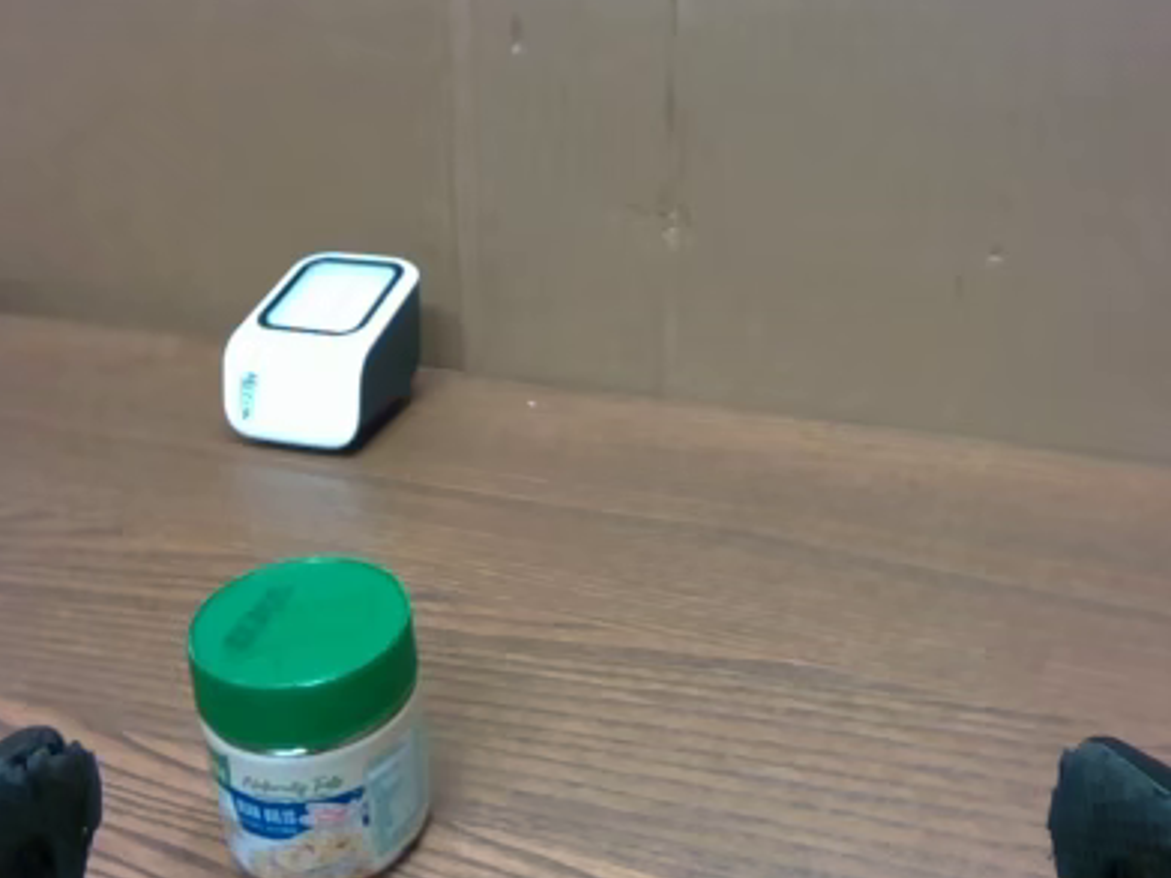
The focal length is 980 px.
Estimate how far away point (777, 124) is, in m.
0.568
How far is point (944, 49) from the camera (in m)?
0.524
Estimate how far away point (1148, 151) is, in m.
0.512
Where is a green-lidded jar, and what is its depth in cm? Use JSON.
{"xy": [306, 675], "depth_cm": 26.9}
